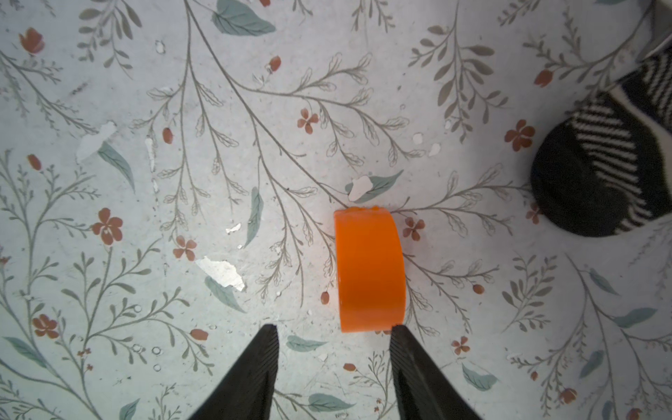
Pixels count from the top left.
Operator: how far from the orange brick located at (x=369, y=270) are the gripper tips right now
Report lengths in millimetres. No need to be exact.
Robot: 32
